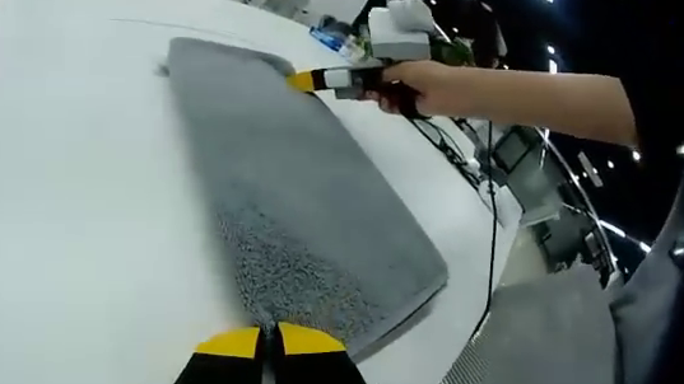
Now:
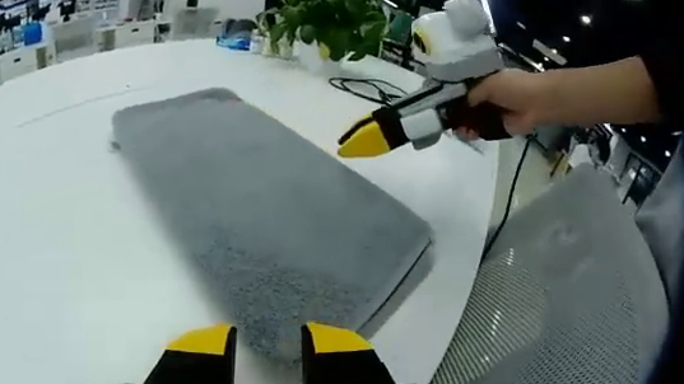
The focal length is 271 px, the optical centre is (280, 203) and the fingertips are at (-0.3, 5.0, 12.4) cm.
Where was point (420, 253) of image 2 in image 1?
[435, 291]
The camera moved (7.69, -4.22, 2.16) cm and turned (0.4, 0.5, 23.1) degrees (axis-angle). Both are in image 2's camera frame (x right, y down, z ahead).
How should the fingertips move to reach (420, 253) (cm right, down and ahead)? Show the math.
Match in image 1: (435, 291)
Lens distortion: too large to triangulate
Depth ≈ 20.3 cm
Right of the camera ≈ 11.8 cm
Down from the camera ≈ 4.2 cm
Offset = (right, down, depth) - fingertips = (11.8, 4.2, 20.3) - (-0.3, 5.0, 12.4) = (12.1, -0.8, 7.9) cm
If I closed now, would that point be between the fingertips? no
